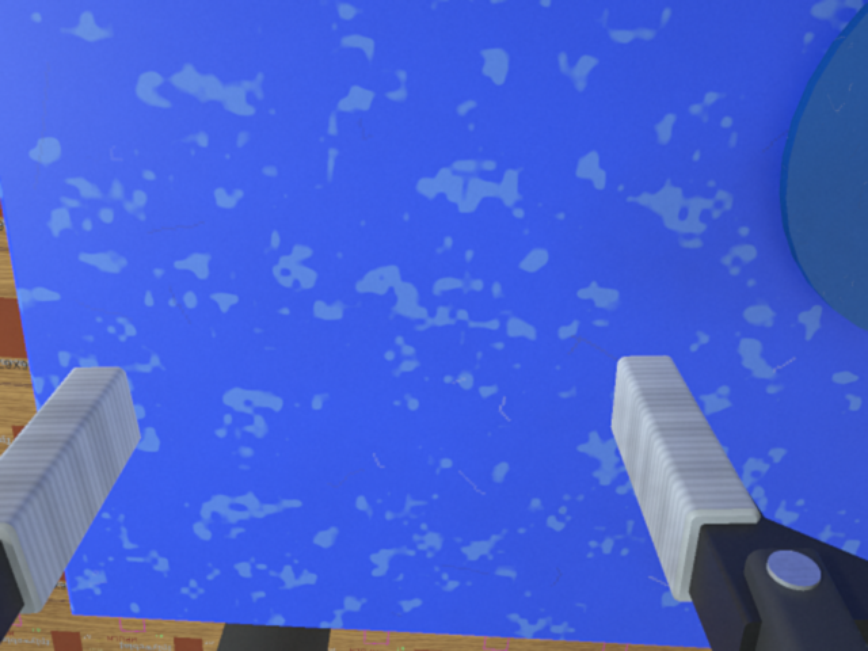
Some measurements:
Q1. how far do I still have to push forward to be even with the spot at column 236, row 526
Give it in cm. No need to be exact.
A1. 8

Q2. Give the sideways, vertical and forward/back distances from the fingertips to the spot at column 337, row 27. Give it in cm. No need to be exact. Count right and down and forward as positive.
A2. [-1, -4, 8]

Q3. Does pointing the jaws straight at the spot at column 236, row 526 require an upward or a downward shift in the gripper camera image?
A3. down

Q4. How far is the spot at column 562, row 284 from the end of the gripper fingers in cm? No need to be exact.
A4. 9

